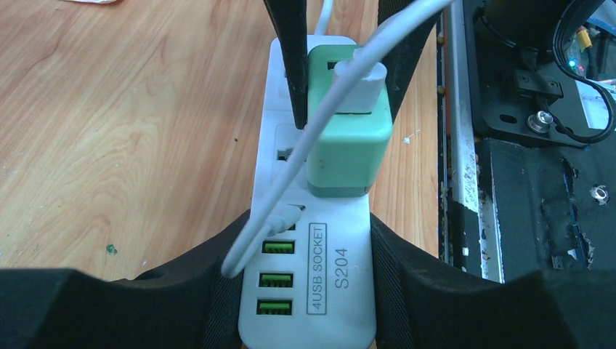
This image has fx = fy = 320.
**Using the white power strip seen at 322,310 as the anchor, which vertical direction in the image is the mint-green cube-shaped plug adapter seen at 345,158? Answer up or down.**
Up.

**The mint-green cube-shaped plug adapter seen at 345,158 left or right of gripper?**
Right.

